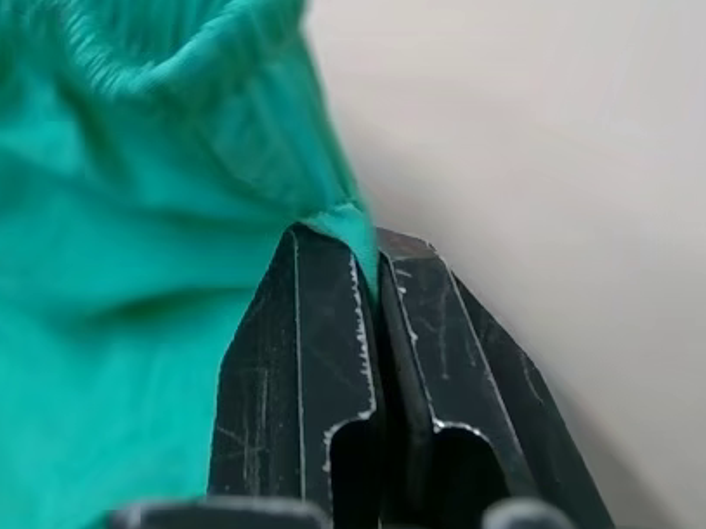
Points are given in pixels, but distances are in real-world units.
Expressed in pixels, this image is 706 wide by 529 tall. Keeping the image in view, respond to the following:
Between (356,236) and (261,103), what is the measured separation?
0.02 meters

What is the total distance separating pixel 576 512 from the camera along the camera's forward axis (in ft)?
0.19

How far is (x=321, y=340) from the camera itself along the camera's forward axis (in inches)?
2.56

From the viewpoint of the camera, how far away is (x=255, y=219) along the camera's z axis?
0.09 metres

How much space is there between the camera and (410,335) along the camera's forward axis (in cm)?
6.6

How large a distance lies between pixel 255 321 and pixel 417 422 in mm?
19

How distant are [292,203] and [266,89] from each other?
0.01 m

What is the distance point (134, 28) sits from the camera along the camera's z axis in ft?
0.25

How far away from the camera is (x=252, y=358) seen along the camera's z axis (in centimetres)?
6.6

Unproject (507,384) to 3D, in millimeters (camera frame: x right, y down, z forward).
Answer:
(14, 11, 65)

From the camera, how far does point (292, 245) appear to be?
7.4 cm

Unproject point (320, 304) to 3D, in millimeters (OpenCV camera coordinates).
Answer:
(-3, 4, 69)

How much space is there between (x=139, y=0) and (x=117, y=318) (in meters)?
0.06

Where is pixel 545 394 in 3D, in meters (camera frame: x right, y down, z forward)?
(0.018, 0.012, 0.066)

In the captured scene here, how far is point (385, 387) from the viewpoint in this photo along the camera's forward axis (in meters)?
0.07

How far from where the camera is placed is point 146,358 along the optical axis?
11.3 centimetres
